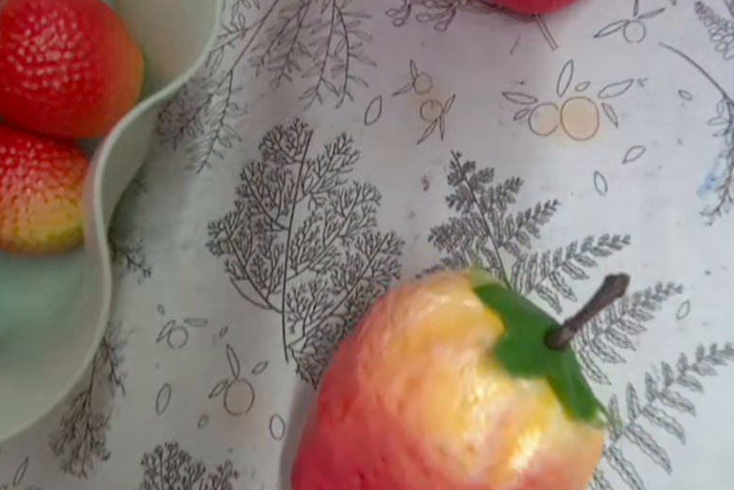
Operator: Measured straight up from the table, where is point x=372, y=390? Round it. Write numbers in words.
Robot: Five centimetres.
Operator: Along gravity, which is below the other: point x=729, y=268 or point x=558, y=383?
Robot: Point x=729, y=268.
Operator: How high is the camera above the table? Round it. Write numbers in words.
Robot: Seventeen centimetres.
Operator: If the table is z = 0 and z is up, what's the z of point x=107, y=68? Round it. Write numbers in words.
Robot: Four centimetres.
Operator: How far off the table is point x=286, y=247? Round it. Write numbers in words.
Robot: Zero centimetres.
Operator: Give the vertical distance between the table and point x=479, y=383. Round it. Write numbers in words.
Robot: Five centimetres.
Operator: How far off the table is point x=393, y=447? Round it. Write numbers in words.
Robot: Five centimetres.
